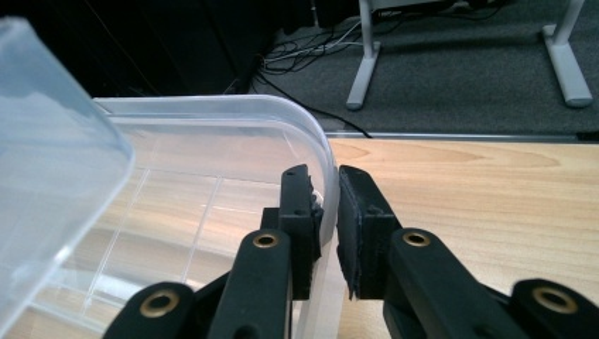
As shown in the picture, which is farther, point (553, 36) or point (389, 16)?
point (389, 16)

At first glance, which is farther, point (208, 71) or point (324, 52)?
point (324, 52)

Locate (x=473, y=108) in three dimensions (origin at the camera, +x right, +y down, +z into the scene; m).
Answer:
(0.667, -0.237, 1.157)

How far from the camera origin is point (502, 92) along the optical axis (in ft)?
3.83

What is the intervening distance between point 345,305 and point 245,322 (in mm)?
171

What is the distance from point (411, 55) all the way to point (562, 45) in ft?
1.84

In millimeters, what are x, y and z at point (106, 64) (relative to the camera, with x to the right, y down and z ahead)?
(-792, -440, 1258)

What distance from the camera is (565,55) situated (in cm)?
114.8

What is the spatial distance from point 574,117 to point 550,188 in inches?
43.50

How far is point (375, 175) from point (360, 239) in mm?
194

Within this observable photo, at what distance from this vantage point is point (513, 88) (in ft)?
3.82

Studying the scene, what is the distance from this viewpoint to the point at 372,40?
1.43 m

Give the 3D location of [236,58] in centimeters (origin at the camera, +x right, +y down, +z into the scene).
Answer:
(-30.5, -55.5, 151.7)

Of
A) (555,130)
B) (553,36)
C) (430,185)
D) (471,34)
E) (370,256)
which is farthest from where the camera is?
(471,34)

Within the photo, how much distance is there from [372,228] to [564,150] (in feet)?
0.81

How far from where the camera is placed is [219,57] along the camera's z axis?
1431 millimetres

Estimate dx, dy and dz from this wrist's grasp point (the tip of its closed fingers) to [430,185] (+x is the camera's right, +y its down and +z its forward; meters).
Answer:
(0.096, 0.004, 0.132)

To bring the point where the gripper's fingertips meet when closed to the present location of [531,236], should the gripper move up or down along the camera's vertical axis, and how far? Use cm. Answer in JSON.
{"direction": "down", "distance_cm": 3.5}

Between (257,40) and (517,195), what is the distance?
1.71 metres

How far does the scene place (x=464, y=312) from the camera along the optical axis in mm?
50

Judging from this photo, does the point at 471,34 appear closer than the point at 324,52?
Yes

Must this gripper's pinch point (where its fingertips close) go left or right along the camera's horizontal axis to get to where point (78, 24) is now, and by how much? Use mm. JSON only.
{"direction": "left", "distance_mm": 838}

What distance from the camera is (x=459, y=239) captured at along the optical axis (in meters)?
0.21

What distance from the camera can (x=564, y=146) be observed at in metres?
0.24

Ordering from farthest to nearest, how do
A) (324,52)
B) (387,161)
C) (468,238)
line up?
1. (324,52)
2. (387,161)
3. (468,238)

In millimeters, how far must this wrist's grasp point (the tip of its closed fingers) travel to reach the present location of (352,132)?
1160

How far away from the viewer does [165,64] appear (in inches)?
56.55
